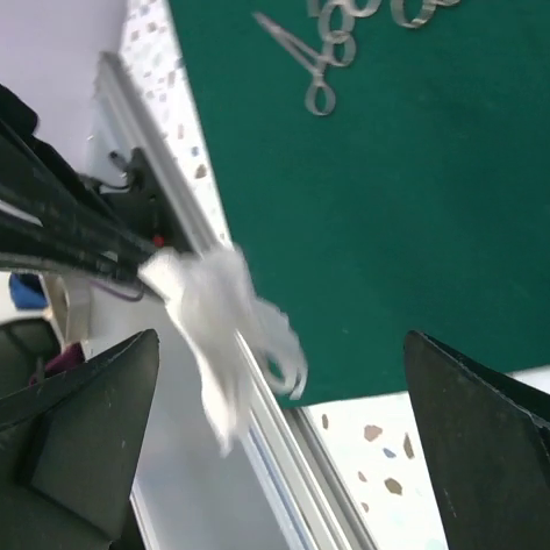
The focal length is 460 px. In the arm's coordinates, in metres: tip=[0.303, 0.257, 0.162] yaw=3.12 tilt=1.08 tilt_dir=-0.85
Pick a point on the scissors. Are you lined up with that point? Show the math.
Scissors: at (302, 52)
Spot straight below the gripper: (280, 341)
Gap right in the image ≈ -0.161 m (measured parallel to the ground, though from here the point appears right of the landing spot)
Gap up in the image ≈ 0.158 m
Image right, in the arm's axes = (cos(yaw), sin(yaw)) = (cos(3.12), sin(3.12)) = (-1.000, 0.022)
Image up, in the arm's axes = (-sin(yaw), cos(yaw)) = (-0.022, -1.000)
Move = gap right × image right + gap up × image up = -0.161 × (-1.000, 0.022) + 0.158 × (-0.022, -1.000) = (0.158, -0.162) m
Target = tip + move = (0.303, 0.257) + (0.158, -0.162) = (0.461, 0.095) m
Distance to move = √(0.158² + (-0.162)²) = 0.226 m
Lined up (within 0.02 m)? 0.226 ≥ 0.02, so no
